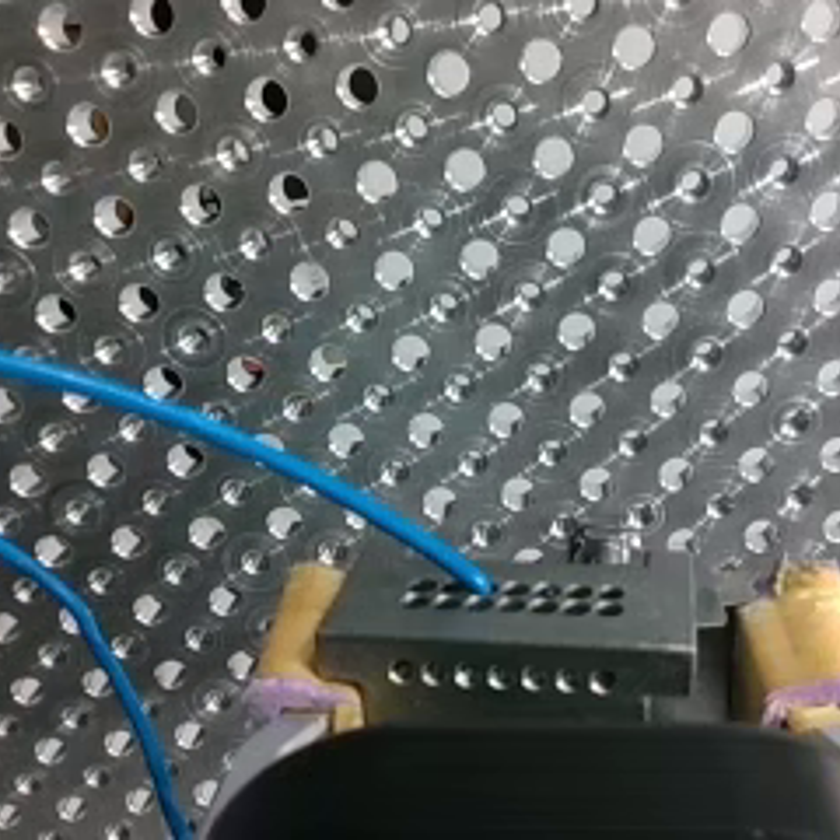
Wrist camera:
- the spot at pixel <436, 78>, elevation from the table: 0cm
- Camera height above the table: 25cm
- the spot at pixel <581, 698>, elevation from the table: 15cm
